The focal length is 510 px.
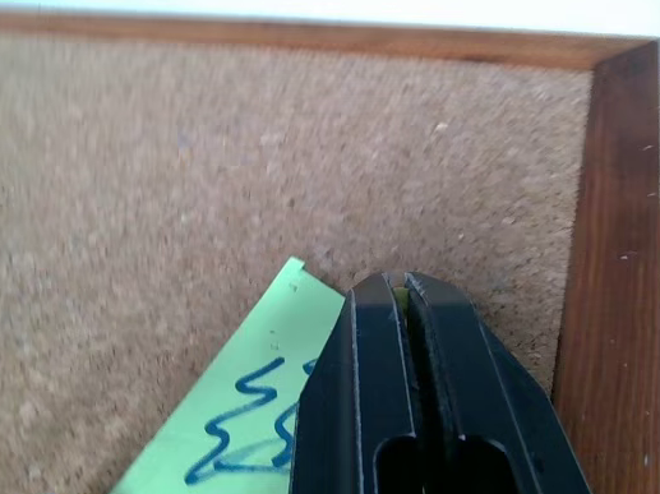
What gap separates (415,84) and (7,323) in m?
0.137

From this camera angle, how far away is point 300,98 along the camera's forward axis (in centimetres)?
16.8

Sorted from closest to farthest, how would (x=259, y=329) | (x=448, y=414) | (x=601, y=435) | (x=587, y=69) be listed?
(x=448, y=414)
(x=601, y=435)
(x=259, y=329)
(x=587, y=69)

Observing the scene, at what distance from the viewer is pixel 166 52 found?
20.0 cm

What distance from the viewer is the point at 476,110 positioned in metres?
0.156

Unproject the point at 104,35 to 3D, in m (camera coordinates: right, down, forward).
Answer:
(-0.095, -0.089, 0.216)

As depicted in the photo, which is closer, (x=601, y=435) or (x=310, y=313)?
(x=601, y=435)

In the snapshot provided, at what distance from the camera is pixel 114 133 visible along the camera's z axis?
169 mm

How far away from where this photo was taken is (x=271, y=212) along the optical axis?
0.137 metres

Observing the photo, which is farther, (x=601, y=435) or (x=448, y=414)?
(x=601, y=435)

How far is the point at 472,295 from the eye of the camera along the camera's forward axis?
115 millimetres

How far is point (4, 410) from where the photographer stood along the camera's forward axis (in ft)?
0.356

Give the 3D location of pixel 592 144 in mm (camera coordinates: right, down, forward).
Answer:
(74, -29, 141)

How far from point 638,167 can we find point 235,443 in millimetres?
123

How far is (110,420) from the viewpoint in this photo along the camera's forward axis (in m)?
0.105

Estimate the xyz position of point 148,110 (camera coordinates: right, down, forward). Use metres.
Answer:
(-0.062, -0.047, 0.174)

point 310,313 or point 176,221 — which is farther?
point 176,221

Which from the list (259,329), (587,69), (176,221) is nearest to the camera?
(259,329)

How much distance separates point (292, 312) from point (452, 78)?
0.327ft

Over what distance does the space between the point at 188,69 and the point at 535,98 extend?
12.2 centimetres

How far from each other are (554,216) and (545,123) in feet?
0.122

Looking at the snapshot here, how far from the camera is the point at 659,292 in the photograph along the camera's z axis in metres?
0.111

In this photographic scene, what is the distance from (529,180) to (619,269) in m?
0.034
